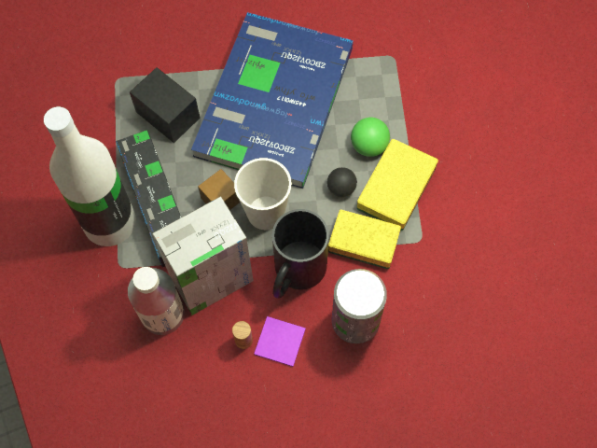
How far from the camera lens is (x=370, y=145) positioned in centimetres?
131.9

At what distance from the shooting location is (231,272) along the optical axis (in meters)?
1.214

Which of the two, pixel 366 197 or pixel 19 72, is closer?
pixel 366 197

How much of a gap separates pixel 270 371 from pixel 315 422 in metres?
0.090

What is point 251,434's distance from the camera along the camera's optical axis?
1.211 meters

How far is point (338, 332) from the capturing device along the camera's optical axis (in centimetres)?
124.3

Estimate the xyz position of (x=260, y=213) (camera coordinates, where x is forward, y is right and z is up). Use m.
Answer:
(1.241, -0.050, 0.014)

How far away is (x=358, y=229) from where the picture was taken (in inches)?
50.77

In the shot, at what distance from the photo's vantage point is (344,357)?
1249 mm

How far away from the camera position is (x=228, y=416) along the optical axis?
122.0cm

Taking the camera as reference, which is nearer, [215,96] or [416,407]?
[416,407]

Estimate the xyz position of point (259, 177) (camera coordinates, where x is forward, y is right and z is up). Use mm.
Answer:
(1290, -54, 64)

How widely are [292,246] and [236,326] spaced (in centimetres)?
15.4

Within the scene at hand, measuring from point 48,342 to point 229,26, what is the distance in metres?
0.557

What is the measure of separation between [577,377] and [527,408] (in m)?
0.082

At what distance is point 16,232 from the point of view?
4.339 feet

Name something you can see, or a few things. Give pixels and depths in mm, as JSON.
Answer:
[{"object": "book", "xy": [273, 97], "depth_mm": 1376}, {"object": "bottle", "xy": [89, 182], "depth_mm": 1135}]
